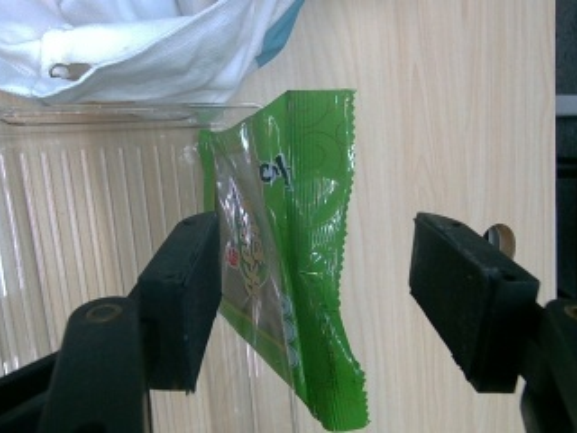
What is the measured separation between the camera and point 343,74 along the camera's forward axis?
11.43 inches

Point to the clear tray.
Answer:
(64, 208)

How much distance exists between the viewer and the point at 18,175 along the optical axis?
0.218m

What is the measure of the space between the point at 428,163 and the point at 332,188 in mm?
226

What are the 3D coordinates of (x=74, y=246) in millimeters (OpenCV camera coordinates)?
(-128, 18, 232)

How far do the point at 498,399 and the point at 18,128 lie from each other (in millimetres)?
462

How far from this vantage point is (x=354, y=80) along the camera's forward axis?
11.58 inches

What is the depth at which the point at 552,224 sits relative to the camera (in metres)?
0.398

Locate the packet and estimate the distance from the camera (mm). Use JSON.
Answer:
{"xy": [298, 271], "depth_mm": 133}

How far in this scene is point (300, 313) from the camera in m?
0.136

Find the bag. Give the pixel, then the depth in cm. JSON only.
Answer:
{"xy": [152, 46], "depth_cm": 14.0}

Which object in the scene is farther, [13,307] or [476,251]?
[13,307]

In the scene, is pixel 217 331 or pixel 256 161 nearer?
pixel 256 161

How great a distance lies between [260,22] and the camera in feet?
0.598

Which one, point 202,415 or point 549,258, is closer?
point 202,415

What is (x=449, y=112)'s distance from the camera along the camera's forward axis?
33.2 cm

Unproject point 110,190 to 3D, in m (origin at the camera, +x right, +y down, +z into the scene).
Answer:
(-0.108, -0.016, 0.237)

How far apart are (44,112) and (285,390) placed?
24.8 cm

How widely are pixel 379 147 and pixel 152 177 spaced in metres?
0.172

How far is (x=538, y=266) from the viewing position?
1.292 ft
